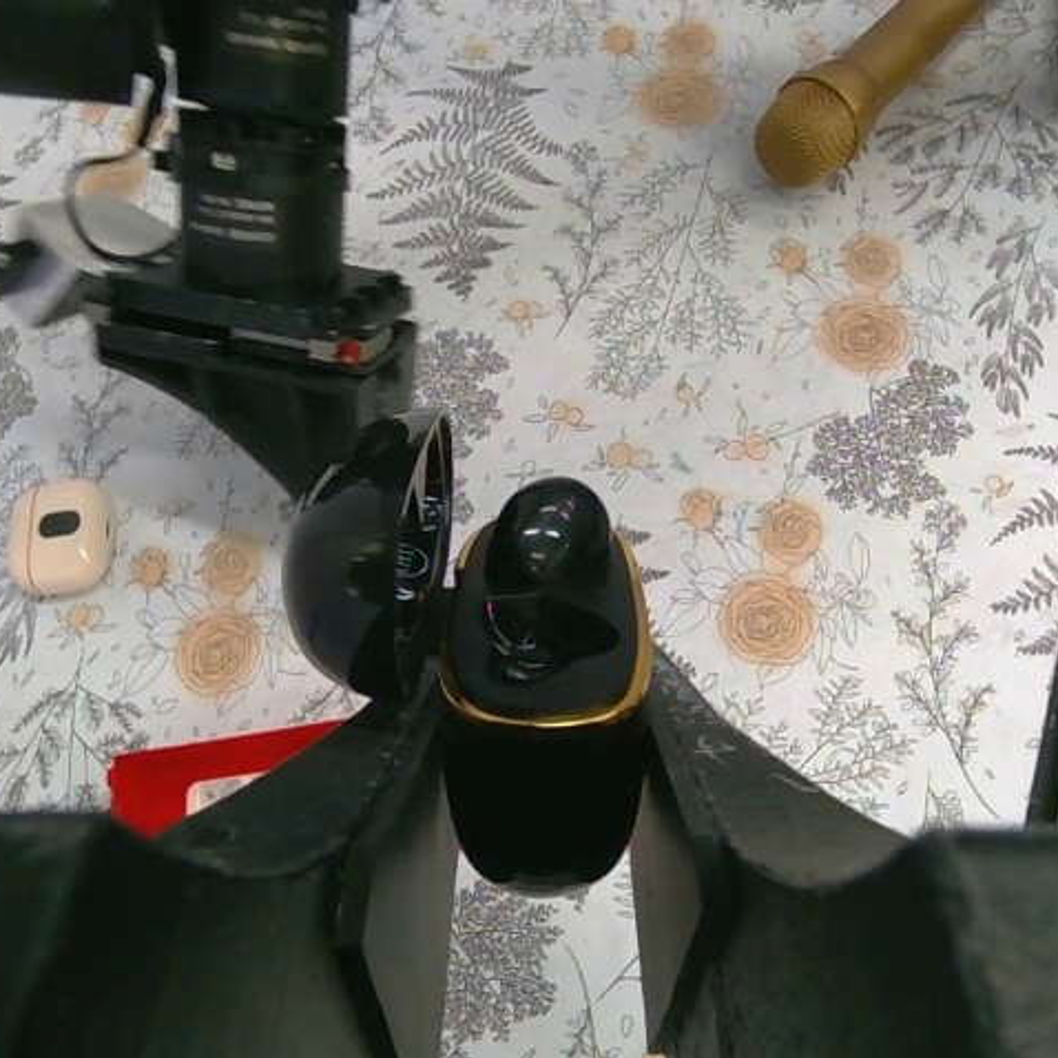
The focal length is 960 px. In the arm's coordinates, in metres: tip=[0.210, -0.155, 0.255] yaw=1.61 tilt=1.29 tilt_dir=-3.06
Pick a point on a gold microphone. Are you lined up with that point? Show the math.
Gold microphone: pixel (824, 111)
Going straight down, the gripper lands at: (544, 661)
Gap right in the image ≈ 0.101 m
Gap up in the image ≈ 0.312 m
Image right, in the arm's axes = (cos(yaw), sin(yaw)) = (cos(1.61), sin(1.61)) = (-0.039, 0.999)
Image up, in the arm's axes = (-sin(yaw), cos(yaw)) = (-0.999, -0.039)
Move = gap right × image right + gap up × image up = 0.101 × (-0.039, 0.999) + 0.312 × (-0.999, -0.039) = (-0.316, 0.089) m
Goal = tip + move = (0.210, -0.155) + (-0.316, 0.089) = (-0.106, -0.066) m
Length of the move = √((-0.316)² + 0.089²) = 0.328 m
Lined up (within 0.02 m)? 0.328 ≥ 0.02, so no
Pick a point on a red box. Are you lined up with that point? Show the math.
Red box: pixel (171, 780)
Going straight down, the gripper lands at: (544, 661)
Gap right in the image ≈ -0.183 m
Gap up in the image ≈ 0.021 m, ignoring height (the point only appears below the landing spot because of the viewpoint)
Image right, in the arm's axes = (cos(yaw), sin(yaw)) = (cos(1.61), sin(1.61)) = (-0.039, 0.999)
Image up, in the arm's axes = (-sin(yaw), cos(yaw)) = (-0.999, -0.039)
Move = gap right × image right + gap up × image up = -0.183 × (-0.039, 0.999) + 0.021 × (-0.999, -0.039) = (-0.014, -0.184) m
Goal = tip + move = (0.210, -0.155) + (-0.014, -0.184) = (0.196, -0.339) m
Length of the move = √((-0.014)² + (-0.184)²) = 0.185 m
Lined up (within 0.02 m)? 0.185 ≥ 0.02, so no
